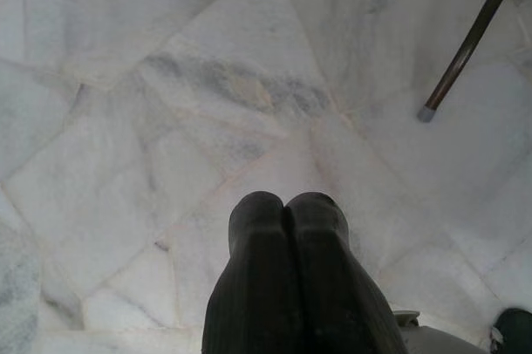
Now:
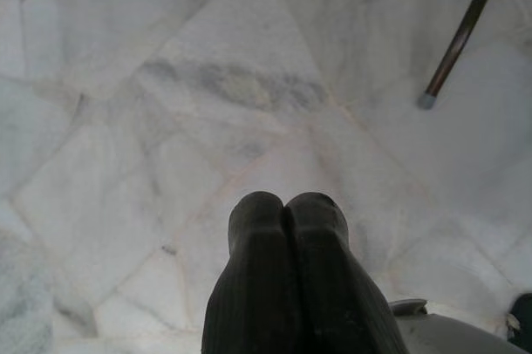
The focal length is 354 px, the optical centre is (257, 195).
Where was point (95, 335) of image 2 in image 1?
[81, 327]
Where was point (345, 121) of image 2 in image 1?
[345, 129]
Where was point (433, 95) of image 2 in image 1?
[433, 109]
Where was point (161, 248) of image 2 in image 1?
[154, 243]
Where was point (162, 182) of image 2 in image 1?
[159, 178]
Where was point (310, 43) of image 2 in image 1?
[314, 48]
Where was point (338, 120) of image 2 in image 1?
[338, 127]
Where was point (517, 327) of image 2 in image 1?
[500, 340]
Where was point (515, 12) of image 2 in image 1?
[517, 33]
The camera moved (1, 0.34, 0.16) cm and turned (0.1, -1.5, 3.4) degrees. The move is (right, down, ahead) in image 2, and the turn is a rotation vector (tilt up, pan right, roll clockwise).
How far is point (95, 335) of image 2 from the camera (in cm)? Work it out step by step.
Same point in image 1: (81, 327)
Lens distortion: small
Corrected for the turn = (81, 327) rotated by (-0.1, 1.5, -3.4) degrees = (100, 336)
Parallax in x = 100 - 95 = 5 px, too small to triangulate
Depth ~ 69.2 cm
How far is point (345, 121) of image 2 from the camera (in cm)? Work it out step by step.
Same point in image 1: (345, 129)
Lens distortion: small
Corrected for the turn = (345, 129) rotated by (-0.1, 1.5, -3.4) degrees = (351, 124)
Parallax in x = 351 - 345 = 6 px, too small to triangulate
Depth ~ 63.6 cm
